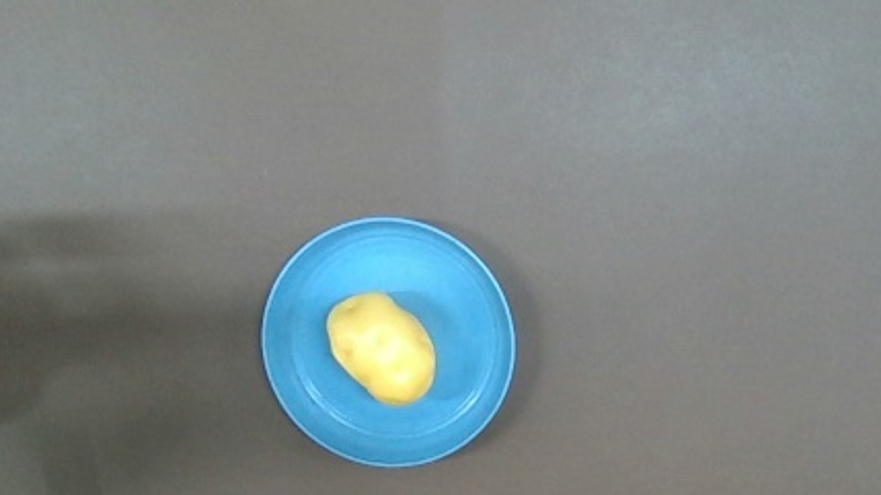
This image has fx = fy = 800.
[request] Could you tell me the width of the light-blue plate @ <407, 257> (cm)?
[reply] 20 cm
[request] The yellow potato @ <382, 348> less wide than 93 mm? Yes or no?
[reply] yes
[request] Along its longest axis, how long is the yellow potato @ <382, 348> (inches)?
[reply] 4 in
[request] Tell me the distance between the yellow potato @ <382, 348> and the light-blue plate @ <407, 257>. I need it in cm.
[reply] 8 cm
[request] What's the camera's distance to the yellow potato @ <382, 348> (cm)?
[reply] 57 cm
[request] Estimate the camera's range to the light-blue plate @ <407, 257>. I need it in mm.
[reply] 613 mm
